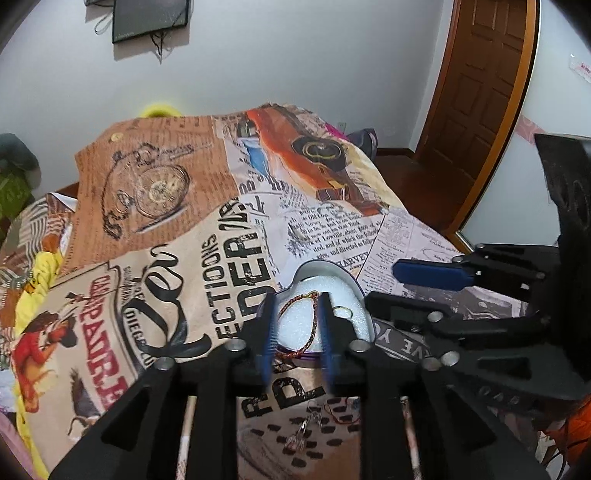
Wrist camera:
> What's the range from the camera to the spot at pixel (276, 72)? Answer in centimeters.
111.5 centimeters
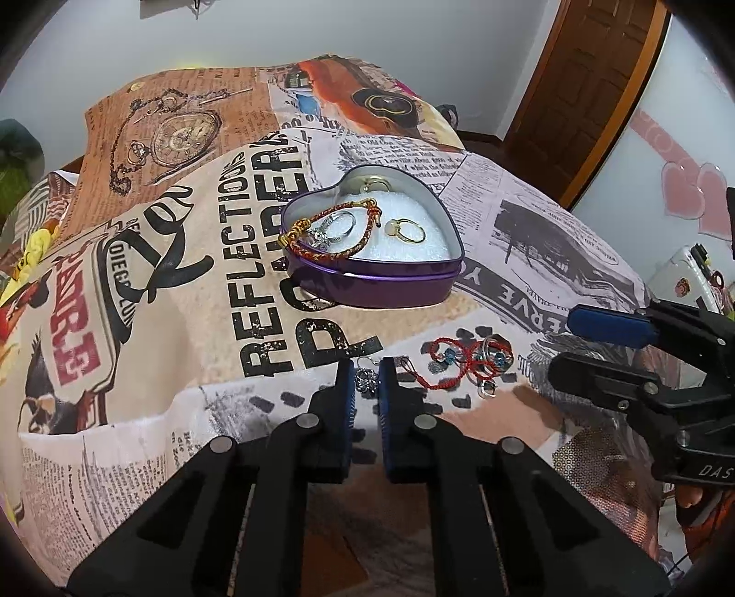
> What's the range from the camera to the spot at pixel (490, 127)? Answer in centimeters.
175.0 centimeters
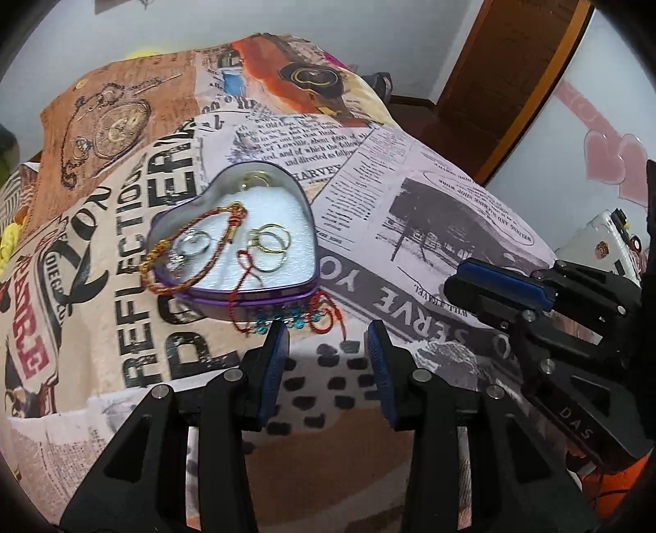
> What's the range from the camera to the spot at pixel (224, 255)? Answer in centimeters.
12.2 centimeters
